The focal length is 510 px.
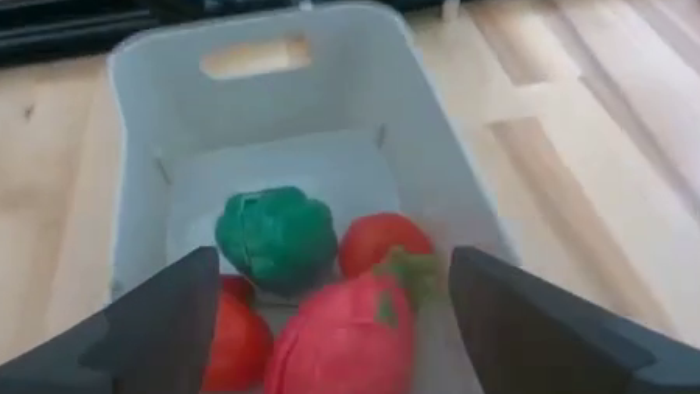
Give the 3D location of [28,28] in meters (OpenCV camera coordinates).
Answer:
(-0.249, -0.130, 0.359)

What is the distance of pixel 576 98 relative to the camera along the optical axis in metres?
0.322

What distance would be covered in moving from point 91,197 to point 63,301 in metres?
0.066

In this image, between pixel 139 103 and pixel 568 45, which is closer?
pixel 139 103

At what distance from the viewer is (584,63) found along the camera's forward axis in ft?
1.129

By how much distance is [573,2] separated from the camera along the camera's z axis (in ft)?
1.282

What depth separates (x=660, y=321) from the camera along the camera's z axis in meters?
0.232

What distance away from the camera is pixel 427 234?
0.758ft

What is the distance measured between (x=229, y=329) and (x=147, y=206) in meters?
0.085

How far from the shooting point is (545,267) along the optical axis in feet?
0.816

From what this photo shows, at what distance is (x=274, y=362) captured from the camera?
17.7 cm

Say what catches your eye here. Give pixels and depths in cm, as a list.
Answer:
- tupperware (268,56): 35.5 cm

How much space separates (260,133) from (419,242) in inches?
4.85

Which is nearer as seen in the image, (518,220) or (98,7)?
(518,220)

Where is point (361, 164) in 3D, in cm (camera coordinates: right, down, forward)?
(0.6, -1.9, 28.9)

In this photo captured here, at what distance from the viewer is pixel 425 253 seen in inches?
8.59

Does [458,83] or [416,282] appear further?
[458,83]

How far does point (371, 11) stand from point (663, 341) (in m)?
0.206
